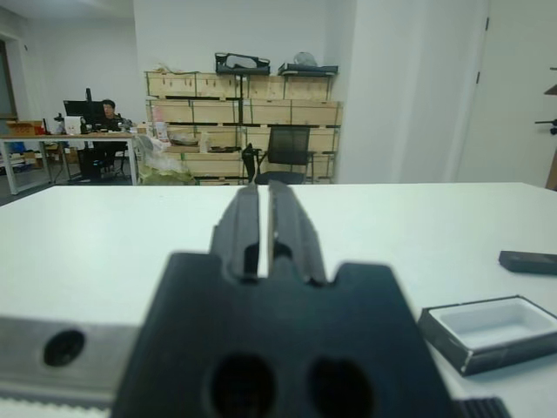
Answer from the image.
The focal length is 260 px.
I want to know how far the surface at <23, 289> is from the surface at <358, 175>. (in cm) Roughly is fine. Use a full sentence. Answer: The real-world distance between the surface at <23, 289> and the surface at <358, 175> is approximately 264 cm.
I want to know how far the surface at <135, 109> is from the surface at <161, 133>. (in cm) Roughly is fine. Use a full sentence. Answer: The real-world distance between the surface at <135, 109> and the surface at <161, 133> is approximately 156 cm.
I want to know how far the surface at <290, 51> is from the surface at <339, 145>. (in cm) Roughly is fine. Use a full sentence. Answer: The real-world distance between the surface at <290, 51> and the surface at <339, 145> is approximately 131 cm.
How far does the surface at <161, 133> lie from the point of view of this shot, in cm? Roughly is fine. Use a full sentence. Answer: In camera coordinates, the surface at <161, 133> has a depth of 234 cm.
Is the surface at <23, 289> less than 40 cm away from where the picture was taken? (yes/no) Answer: yes
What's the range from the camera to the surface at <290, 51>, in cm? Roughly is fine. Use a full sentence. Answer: From where the picture was taken, the surface at <290, 51> is about 290 cm away.
